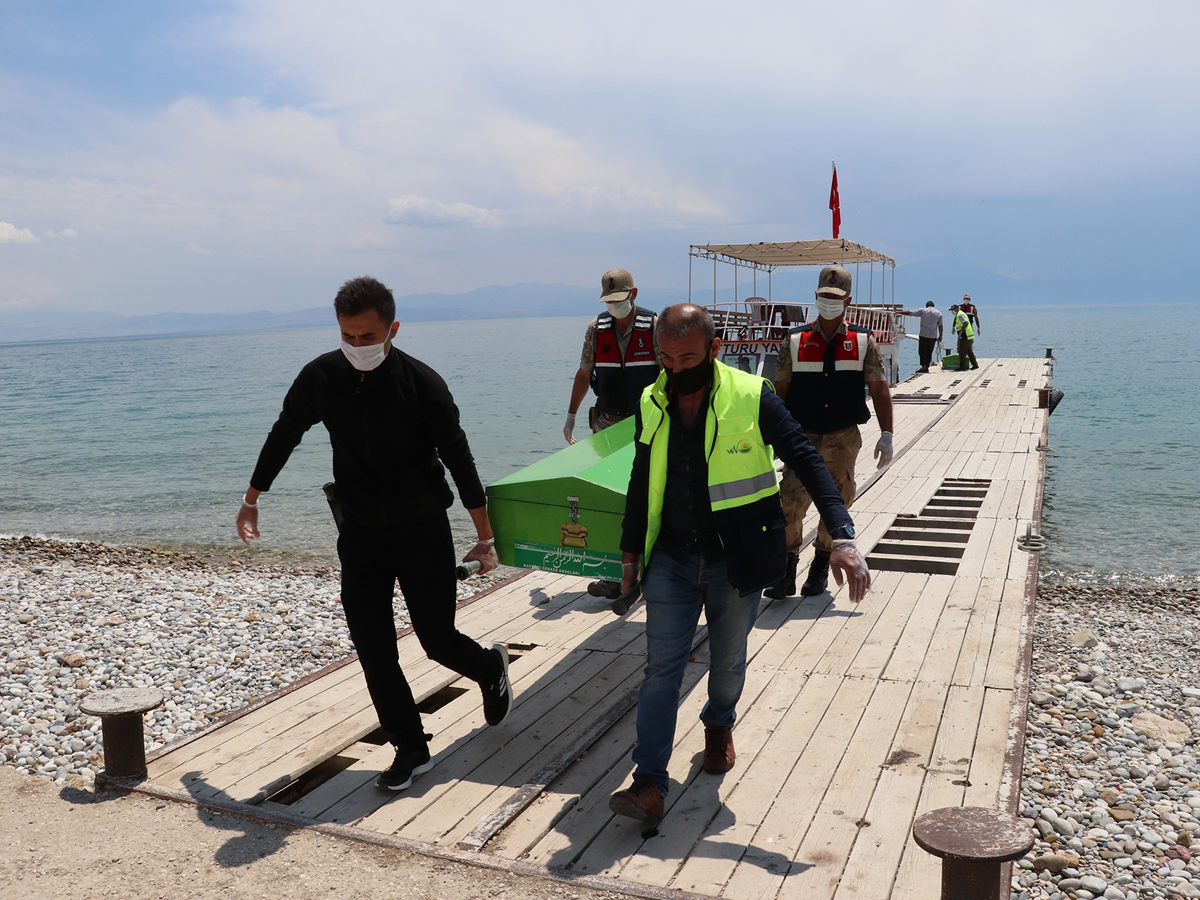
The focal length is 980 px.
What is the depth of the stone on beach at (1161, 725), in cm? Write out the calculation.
Opposite edges: (1131, 719), (1190, 736)
Actual size ≈ 37.3 cm
Apparent size = sqrt((1190 - 1131)^2 + (736 - 719)^2) = 61 px
Depth = focal length * actual size / apparent size = 980 * 37.3 / 61 = 599.2 cm
